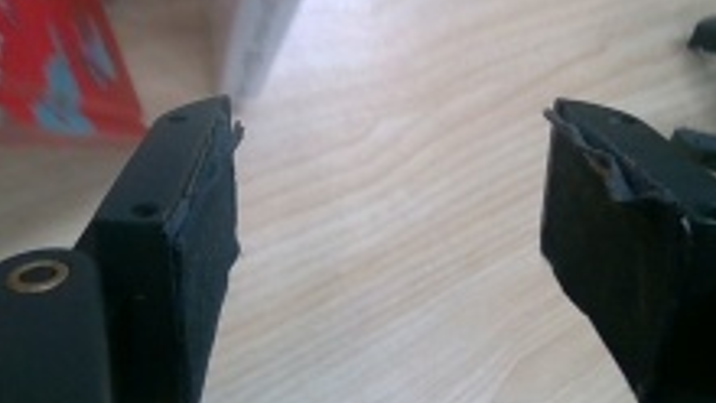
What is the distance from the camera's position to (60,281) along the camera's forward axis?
6.8 centimetres

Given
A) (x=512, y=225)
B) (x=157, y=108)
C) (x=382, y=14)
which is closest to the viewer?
(x=157, y=108)

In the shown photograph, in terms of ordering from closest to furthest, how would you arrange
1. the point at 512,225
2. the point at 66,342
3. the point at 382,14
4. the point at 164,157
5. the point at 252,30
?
the point at 66,342 < the point at 164,157 < the point at 252,30 < the point at 382,14 < the point at 512,225

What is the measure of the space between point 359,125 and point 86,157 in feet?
0.366

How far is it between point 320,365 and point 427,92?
12.7 centimetres

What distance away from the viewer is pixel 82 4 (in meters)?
0.216

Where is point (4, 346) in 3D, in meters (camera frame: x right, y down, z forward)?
(-0.030, 0.012, 0.060)

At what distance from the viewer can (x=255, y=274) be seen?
267 millimetres

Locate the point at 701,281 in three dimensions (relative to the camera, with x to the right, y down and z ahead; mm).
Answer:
(35, 8, 74)

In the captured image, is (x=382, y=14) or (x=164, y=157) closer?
(x=164, y=157)

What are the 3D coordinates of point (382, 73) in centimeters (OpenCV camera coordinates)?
(1.0, -5.6, 30.5)

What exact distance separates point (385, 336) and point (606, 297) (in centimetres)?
20.7

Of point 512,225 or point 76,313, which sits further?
point 512,225

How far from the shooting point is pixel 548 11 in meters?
0.361

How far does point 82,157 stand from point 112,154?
0.010m

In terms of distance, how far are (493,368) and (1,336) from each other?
27.8cm

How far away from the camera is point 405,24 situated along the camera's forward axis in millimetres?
314

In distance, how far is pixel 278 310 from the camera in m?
0.270

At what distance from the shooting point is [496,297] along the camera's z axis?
32.2 centimetres

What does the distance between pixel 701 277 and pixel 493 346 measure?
251mm

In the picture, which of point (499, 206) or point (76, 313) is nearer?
point (76, 313)

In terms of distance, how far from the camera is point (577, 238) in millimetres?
97

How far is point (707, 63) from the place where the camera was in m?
0.421
